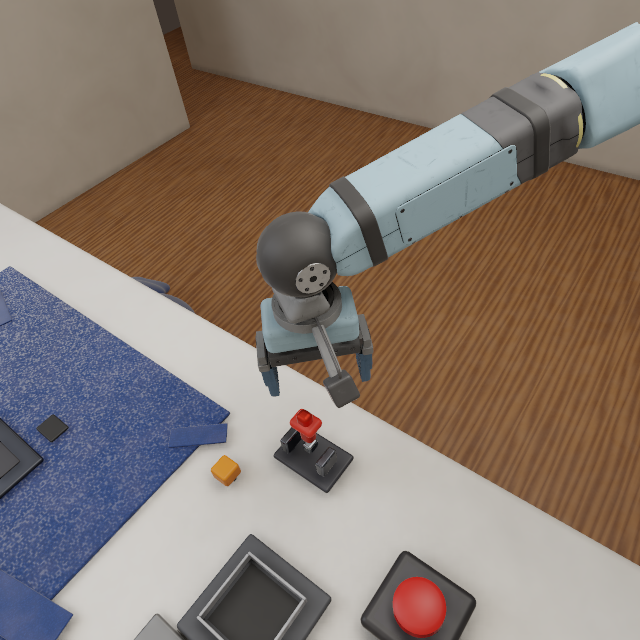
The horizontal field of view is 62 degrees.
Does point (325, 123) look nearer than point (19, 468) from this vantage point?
No

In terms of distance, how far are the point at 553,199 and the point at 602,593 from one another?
1943 mm

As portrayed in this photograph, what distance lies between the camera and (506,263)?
1.962 metres

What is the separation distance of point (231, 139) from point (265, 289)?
1.203 metres

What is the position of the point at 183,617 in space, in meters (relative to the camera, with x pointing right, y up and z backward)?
(-0.145, -0.316, -0.560)

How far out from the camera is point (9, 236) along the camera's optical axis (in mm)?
1097

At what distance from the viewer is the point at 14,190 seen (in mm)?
2323

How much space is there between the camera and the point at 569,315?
176.4cm

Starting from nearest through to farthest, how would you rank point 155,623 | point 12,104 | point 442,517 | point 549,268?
1. point 155,623
2. point 442,517
3. point 549,268
4. point 12,104

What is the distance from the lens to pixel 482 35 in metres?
2.238

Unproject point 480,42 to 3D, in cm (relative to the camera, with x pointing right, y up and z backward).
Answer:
(68.9, 119.1, -226.2)

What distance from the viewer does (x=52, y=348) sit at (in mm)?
859

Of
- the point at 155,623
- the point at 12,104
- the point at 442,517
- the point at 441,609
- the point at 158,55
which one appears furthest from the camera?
the point at 158,55

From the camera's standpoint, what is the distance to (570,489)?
137.0 cm

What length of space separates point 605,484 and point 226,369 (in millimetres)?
1109

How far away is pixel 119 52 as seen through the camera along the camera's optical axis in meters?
2.455

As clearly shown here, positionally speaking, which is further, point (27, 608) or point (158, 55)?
point (158, 55)

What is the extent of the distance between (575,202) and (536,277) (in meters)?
0.503

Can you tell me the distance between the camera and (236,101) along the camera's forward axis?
10.212ft

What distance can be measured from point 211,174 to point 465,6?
1.344 m

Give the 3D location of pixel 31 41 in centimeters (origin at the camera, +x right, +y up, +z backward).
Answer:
(-117.3, 113.3, -214.4)

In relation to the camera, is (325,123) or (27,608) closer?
(27,608)

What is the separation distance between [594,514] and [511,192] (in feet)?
4.583
